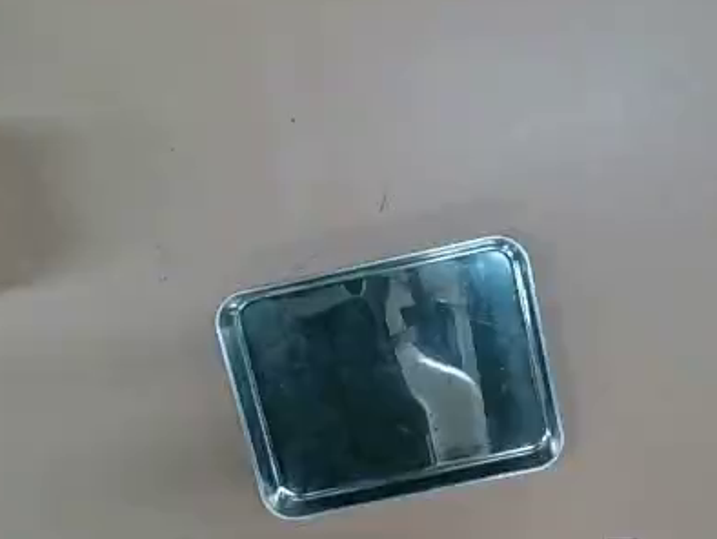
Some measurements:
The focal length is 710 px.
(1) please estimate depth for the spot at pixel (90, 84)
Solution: 61.6 cm
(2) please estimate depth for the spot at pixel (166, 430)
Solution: 63.7 cm
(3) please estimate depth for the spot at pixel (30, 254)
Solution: 63.6 cm
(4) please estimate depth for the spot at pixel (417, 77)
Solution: 58.1 cm
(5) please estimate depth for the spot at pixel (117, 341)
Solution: 63.5 cm
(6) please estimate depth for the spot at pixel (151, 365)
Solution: 63.3 cm
